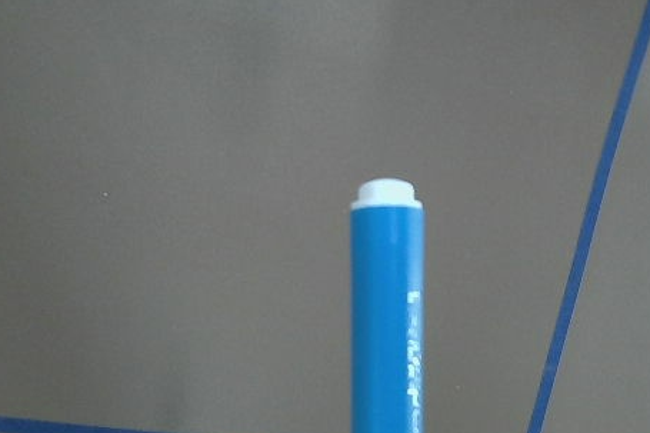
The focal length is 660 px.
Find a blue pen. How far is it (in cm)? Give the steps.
Pixel: (386, 212)
Opposite edges: (353, 413), (420, 413)
Size in the image = 420 - 353 = 67 px
Real size ≈ 1.4 cm
Distance from the camera = focal length × real size / size in the image = 660 × 1.4 / 67 = 13.8 cm
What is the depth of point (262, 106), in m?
0.373
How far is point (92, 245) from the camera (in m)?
0.367
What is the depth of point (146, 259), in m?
0.375
